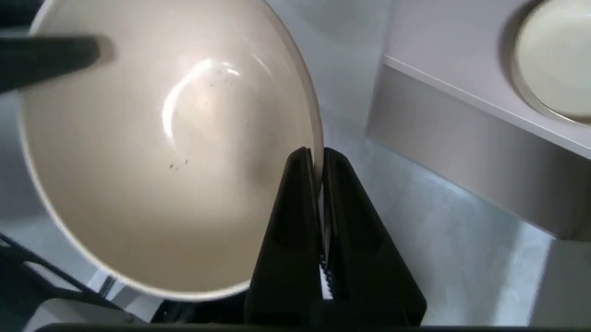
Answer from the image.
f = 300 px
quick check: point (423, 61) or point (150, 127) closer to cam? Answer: point (150, 127)
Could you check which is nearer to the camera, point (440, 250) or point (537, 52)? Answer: point (537, 52)
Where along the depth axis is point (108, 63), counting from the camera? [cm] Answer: approximately 18.0 centimeters
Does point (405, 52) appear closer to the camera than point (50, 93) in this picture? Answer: no
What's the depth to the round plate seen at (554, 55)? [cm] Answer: approximately 31.4 centimeters
